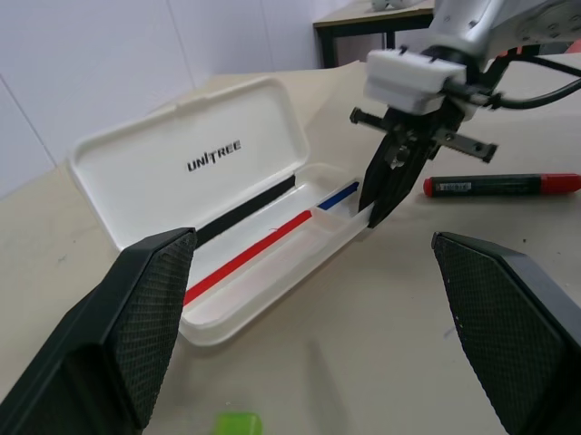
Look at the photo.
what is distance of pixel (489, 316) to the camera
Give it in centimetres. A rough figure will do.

Close to 8 centimetres.

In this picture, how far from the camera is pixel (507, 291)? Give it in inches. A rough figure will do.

3 inches or so.

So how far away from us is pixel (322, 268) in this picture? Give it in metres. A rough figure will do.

Roughly 0.25 metres from the viewpoint.

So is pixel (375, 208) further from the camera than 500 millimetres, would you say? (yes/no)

no

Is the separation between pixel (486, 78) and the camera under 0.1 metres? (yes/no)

no

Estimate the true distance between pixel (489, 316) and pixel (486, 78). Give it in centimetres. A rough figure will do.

22 centimetres or so.

